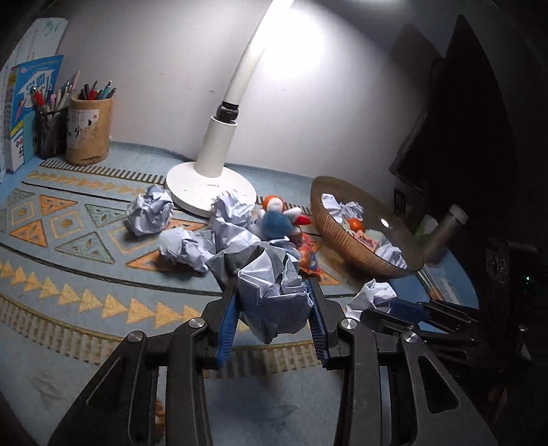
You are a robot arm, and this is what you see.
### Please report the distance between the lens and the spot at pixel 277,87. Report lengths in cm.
34.1 cm

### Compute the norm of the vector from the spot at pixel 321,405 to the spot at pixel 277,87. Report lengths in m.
0.485 m

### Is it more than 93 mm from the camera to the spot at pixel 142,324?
yes

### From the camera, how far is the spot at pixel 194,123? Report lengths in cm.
35.3 cm

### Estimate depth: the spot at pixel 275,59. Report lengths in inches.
11.8 in

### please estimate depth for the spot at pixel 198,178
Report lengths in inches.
13.1 in

